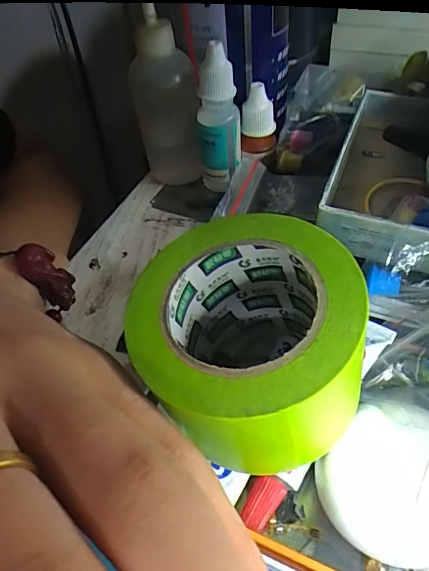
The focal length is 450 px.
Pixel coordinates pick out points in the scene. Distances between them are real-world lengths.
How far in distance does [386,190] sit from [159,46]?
0.426ft

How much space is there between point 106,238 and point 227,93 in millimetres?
99

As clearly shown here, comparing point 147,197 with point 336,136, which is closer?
point 336,136

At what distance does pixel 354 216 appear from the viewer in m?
0.17

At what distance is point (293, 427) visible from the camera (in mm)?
113

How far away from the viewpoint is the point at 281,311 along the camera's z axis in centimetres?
16.2

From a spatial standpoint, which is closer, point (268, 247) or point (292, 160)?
point (268, 247)

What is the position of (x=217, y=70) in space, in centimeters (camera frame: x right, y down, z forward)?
(0.1, -10.3, 21.7)

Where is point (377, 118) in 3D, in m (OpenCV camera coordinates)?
(0.081, -0.083, 0.225)

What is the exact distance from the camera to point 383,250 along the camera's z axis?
0.561ft

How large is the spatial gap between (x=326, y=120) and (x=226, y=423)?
0.19m

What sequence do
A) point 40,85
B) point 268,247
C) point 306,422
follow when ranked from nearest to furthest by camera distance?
1. point 306,422
2. point 268,247
3. point 40,85

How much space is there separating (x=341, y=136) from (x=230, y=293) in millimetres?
118

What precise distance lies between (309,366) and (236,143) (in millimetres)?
172

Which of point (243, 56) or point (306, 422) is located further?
point (243, 56)

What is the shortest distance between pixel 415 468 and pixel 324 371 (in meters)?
0.06

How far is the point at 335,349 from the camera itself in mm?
108

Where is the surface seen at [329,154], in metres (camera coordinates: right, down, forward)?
(0.056, -0.064, 0.220)

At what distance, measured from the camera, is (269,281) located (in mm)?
149

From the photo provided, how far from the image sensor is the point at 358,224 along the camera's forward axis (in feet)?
0.54

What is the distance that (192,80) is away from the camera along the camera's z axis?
23.2 centimetres

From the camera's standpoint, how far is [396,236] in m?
0.16

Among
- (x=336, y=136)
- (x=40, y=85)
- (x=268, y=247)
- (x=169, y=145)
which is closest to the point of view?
(x=268, y=247)
